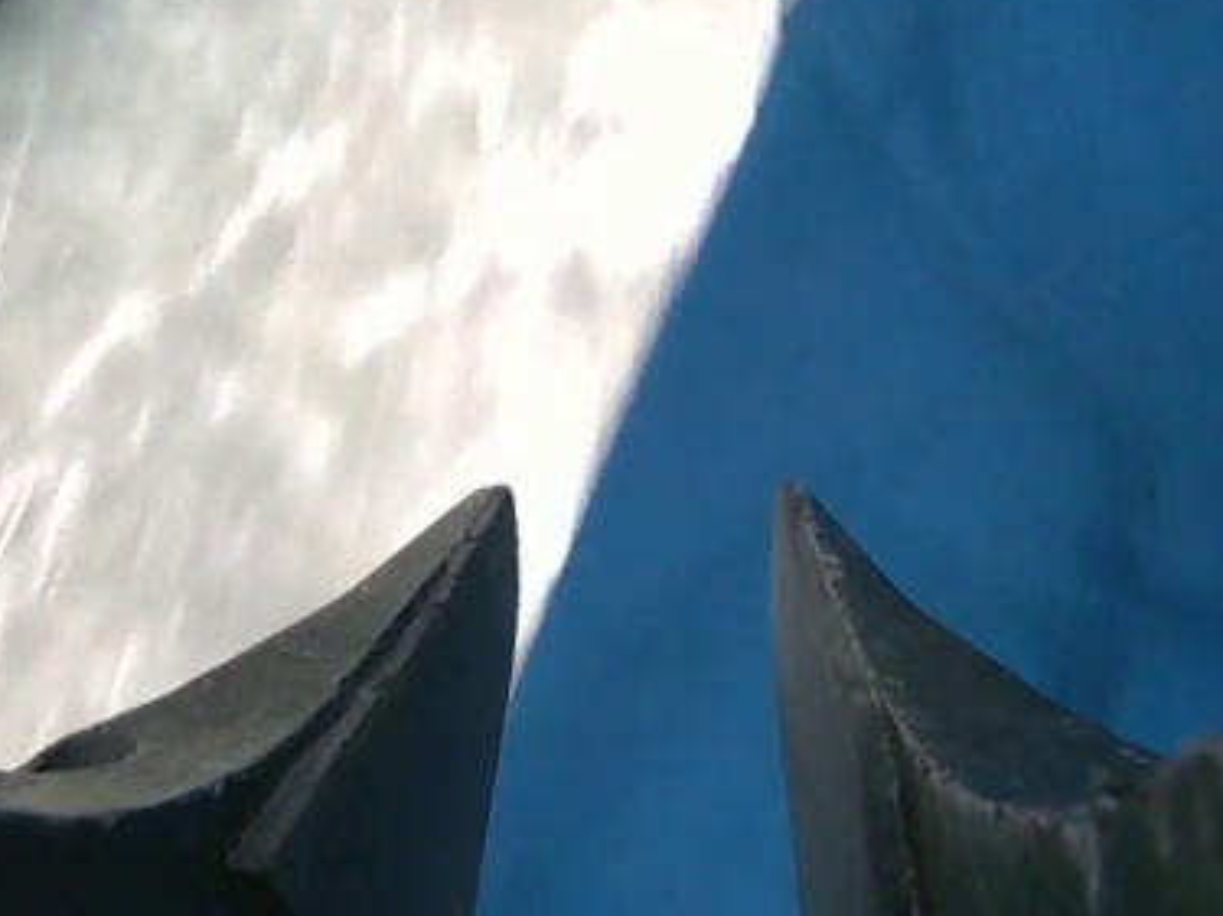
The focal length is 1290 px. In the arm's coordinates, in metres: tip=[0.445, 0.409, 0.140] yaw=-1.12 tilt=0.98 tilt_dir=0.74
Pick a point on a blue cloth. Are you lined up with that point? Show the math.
Blue cloth: at (1198, 262)
Spot straight below the gripper: (893, 478)
Error right in the image ≈ 0.057 m
Error up in the image ≈ 0.040 m
Image right, in the arm's axes = (cos(yaw), sin(yaw)) = (cos(-1.12), sin(-1.12)) = (0.436, -0.900)
Image up, in the arm's axes = (-sin(yaw), cos(yaw)) = (0.900, 0.436)
Move = error right × image right + error up × image up = 0.057 × (0.436, -0.900) + 0.040 × (0.900, 0.436) = (0.061, -0.034) m
Goal = tip + move = (0.445, 0.409) + (0.061, -0.034) = (0.506, 0.375) m
Distance to move = √(0.061² + (-0.034)²) = 0.070 m
Lined up (within 0.02 m)? 0.070 ≥ 0.02, so no
